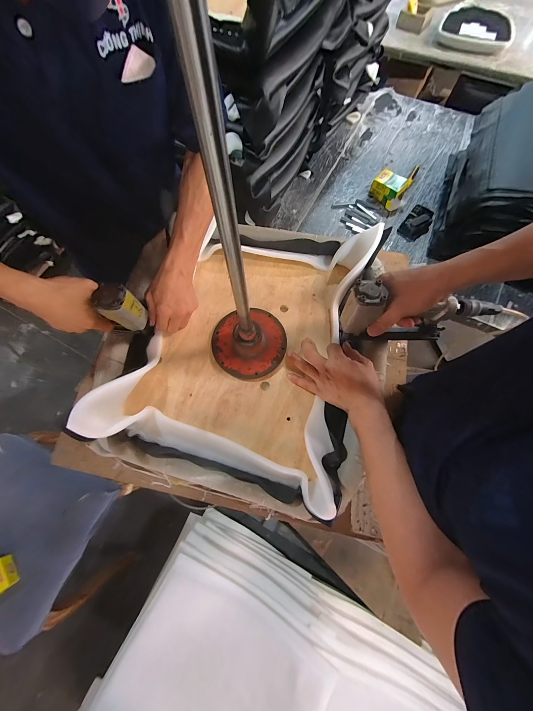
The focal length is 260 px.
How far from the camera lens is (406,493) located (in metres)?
0.325

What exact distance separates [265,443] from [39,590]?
86.0 centimetres

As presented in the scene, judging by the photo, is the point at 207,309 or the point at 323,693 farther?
the point at 323,693

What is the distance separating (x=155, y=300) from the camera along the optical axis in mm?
466

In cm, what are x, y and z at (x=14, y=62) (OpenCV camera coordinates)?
(-27.2, -31.6, 28.2)

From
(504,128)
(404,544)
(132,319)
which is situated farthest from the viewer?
(504,128)

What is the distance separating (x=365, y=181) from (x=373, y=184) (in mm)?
88

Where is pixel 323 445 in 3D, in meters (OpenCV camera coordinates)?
(0.096, 0.151, 0.438)

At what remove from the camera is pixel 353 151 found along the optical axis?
1.159 metres

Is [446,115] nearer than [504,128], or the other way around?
[504,128]

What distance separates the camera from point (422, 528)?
0.968 feet

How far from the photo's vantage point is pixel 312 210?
1070 mm

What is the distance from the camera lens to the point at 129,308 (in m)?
0.418

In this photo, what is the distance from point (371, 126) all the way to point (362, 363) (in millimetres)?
1340

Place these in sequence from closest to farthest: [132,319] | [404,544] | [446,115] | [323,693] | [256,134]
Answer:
[404,544] → [132,319] → [256,134] → [323,693] → [446,115]

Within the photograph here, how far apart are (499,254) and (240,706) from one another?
130.2 cm

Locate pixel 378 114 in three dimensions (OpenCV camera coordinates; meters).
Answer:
(0.527, -1.136, 1.231)

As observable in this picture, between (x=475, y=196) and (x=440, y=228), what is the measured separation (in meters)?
0.176

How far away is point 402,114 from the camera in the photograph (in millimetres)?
1215

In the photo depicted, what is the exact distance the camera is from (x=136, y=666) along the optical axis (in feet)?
2.648

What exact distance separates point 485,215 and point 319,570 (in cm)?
163.0

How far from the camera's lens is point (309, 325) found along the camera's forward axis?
53.7 cm

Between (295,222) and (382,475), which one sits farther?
(295,222)
